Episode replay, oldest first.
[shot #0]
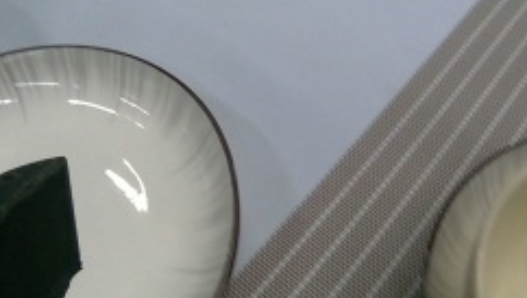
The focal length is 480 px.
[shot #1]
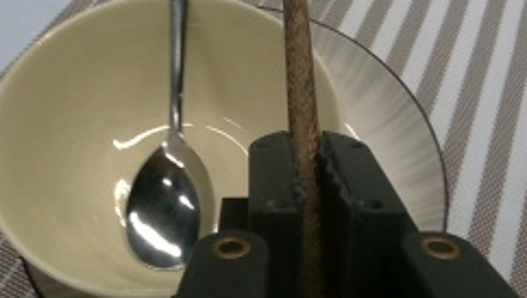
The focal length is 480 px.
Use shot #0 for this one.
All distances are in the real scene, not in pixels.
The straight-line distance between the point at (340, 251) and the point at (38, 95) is 169 mm.
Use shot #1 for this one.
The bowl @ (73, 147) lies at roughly 193 mm from the camera.
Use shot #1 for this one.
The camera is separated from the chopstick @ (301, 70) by 122 mm.
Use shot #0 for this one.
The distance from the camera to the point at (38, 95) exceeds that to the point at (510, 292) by 50 mm.
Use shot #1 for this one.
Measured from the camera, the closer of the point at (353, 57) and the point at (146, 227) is the point at (146, 227).
